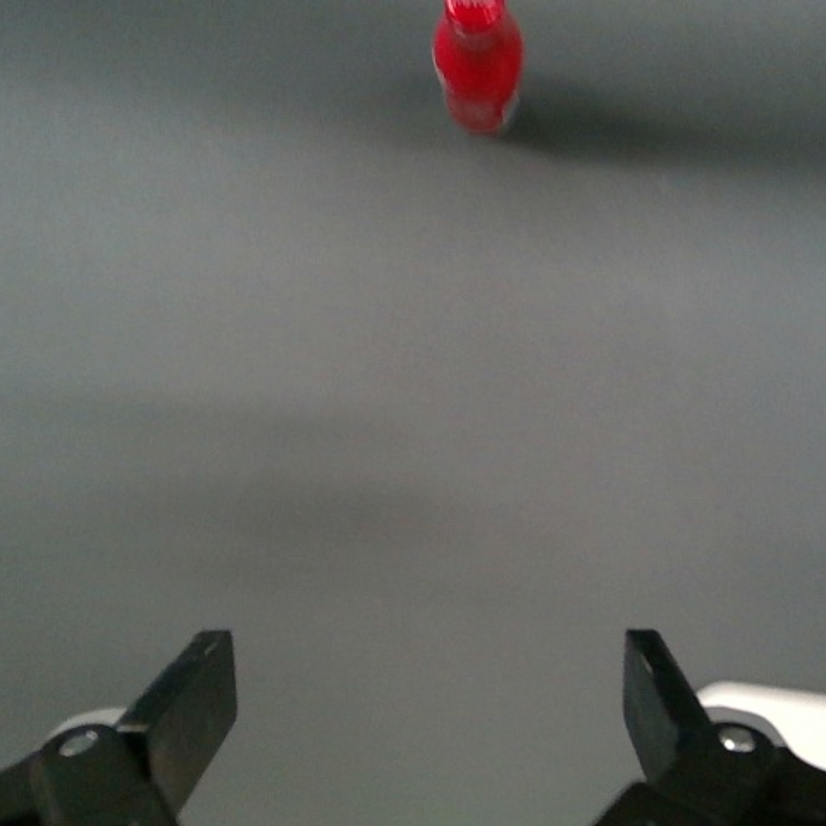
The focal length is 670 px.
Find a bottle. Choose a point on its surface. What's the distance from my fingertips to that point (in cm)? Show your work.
Where the fingertips would meet: at (422, 641), depth ≈ 15.5 cm
Bottle: at (477, 42), depth ≈ 33.2 cm
Forward = object depth - fingertip depth = 33.2 - 15.5 = 17.7 cm
Right of the fingertips ≈ 1.7 cm
Down from the fingertips ≈ -24.1 cm
Total distance = √(forward² + right² + down²) = √(17.7² + 1.7² + (-24.1)²) = 29.9 cm
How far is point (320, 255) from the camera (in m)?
0.50
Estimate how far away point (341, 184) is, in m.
0.49
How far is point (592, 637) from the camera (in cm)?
55.7
